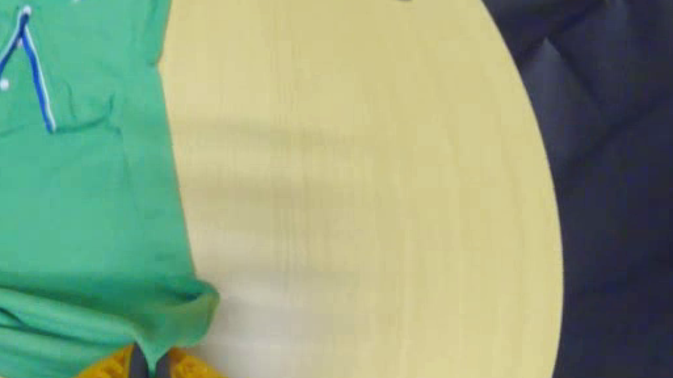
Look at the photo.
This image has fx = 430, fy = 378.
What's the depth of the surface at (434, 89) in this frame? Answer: Roughly 0.412m from the viewpoint.
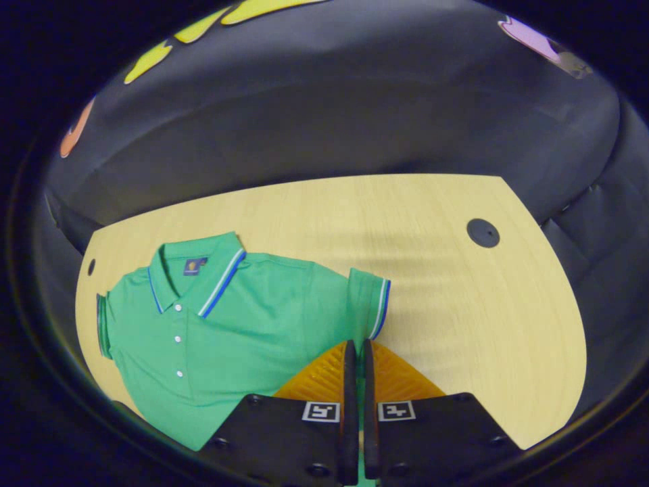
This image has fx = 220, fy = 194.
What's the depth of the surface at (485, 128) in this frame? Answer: Roughly 0.229m from the viewpoint.
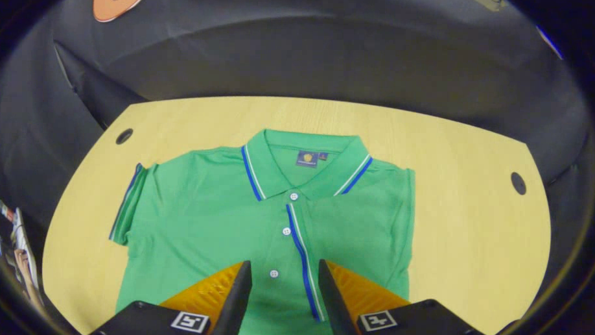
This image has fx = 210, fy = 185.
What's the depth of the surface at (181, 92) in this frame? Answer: Roughly 0.408m from the viewpoint.
